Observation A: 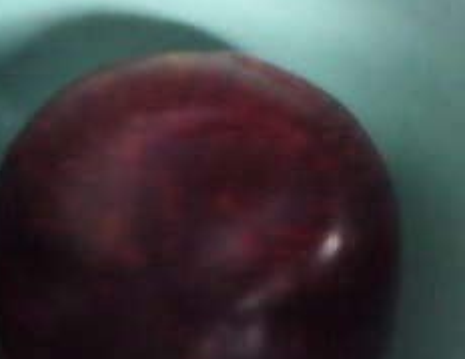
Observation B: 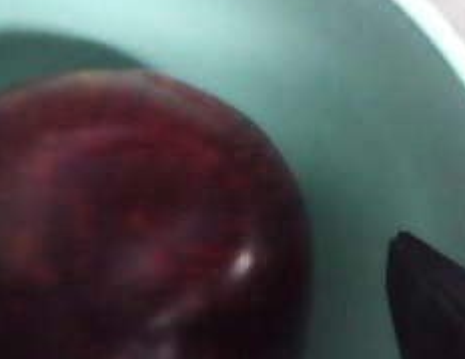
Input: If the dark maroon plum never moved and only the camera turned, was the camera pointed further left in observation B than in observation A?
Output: No
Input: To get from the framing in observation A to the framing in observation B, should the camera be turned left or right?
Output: Right
